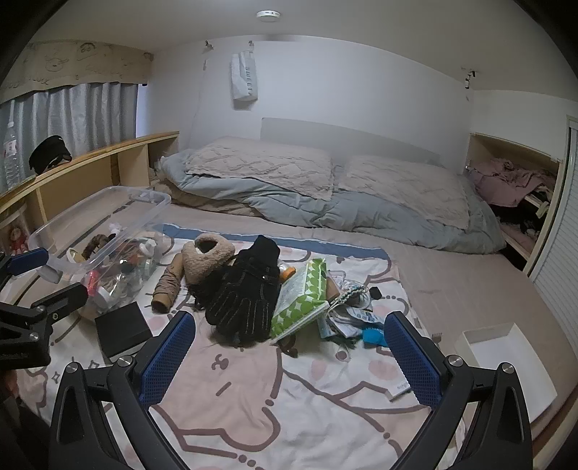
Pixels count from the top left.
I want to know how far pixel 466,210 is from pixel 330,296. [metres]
0.882

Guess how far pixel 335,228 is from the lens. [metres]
0.901

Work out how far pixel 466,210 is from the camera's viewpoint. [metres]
0.825

